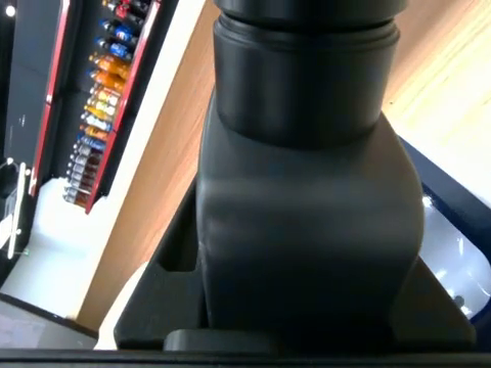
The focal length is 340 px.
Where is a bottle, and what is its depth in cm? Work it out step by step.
Position in the image: (116, 47)
Opposite edges: (96, 38), (132, 56)
Span in pixels = sqrt((132 - 96)**2 + (56 - 38)**2) = 40 px
Real span ~ 21.8 cm
Distance = focal length * real span / span in pixels = 340 * 21.8 / 40 = 185.3 cm
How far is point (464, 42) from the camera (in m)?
0.224
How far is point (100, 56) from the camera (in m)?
1.748
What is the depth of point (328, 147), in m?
0.061
